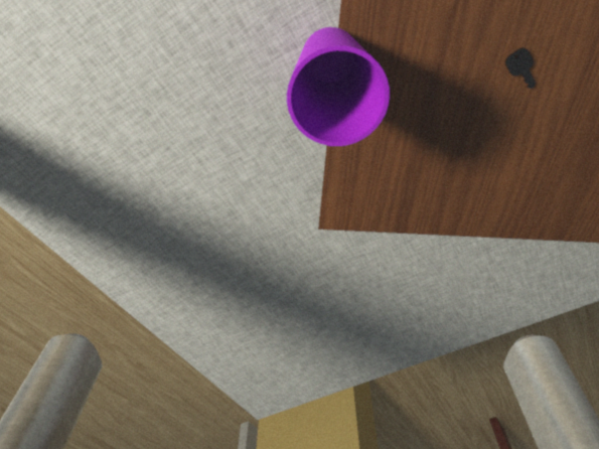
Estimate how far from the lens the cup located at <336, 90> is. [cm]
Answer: 37.6 cm.
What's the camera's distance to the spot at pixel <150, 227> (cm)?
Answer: 49.3 cm.
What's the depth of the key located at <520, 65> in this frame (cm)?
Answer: 37.9 cm.
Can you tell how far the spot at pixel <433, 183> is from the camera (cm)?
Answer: 45.4 cm.
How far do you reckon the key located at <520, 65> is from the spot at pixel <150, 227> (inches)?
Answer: 16.0 in.
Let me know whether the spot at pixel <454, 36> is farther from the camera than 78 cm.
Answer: No.
